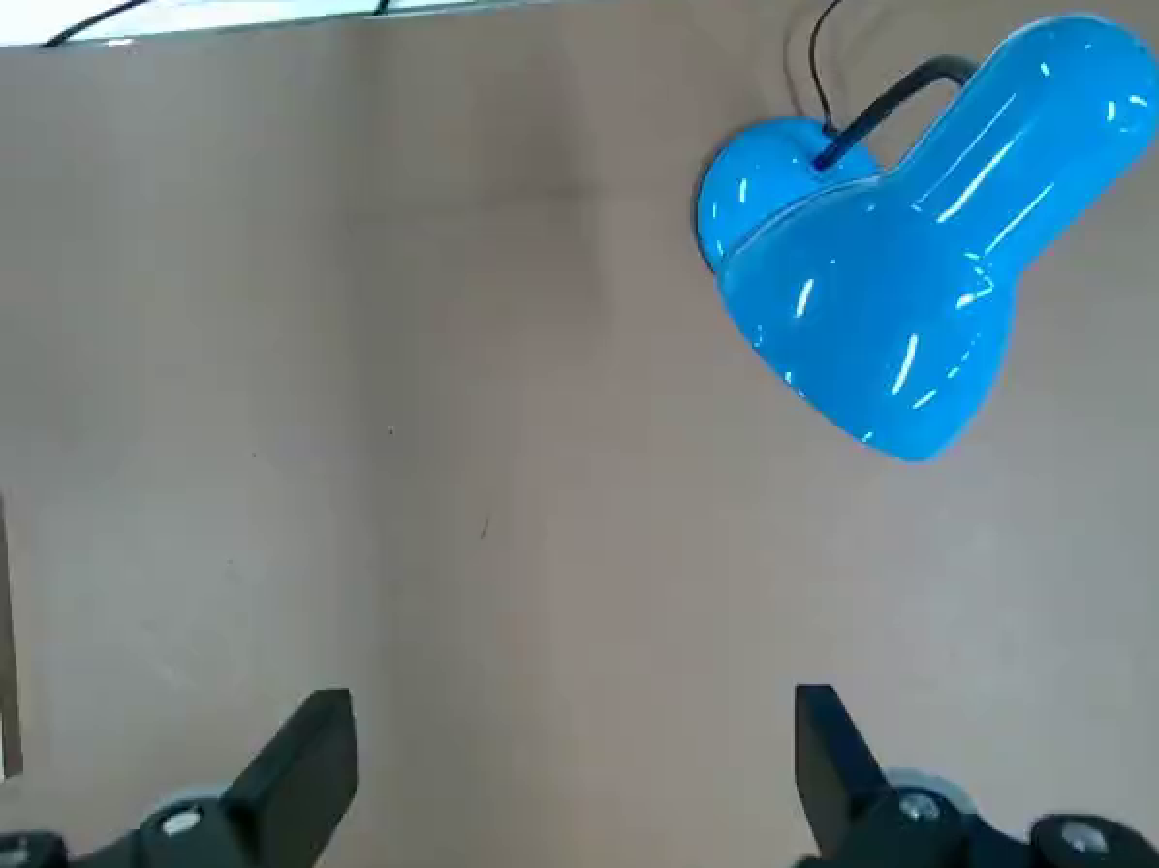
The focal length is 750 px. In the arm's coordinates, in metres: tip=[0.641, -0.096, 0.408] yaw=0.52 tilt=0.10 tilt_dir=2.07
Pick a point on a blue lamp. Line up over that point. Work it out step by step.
Blue lamp: pixel (867, 279)
Going straight down, the gripper lands at: (612, 492)
Gap right in the picture: about 0.084 m
Gap up in the picture: about 0.098 m
Picture right, in the arm's axes = (cos(yaw), sin(yaw)) = (cos(0.52), sin(0.52)) = (0.868, 0.497)
Picture up, in the arm's axes = (-sin(yaw), cos(yaw)) = (-0.497, 0.868)
Move = gap right * picture right + gap up * picture up = 0.084 * (0.868, 0.497) + 0.098 * (-0.497, 0.868) = (0.024, 0.127) m
Goal = tip + move = (0.641, -0.096) + (0.024, 0.127) = (0.665, 0.031) m
Length of the move = sqrt(0.024^2 + 0.127^2) = 0.129 m
Lined up to begin with (within 0.02 m)? 0.129 >= 0.02, so no
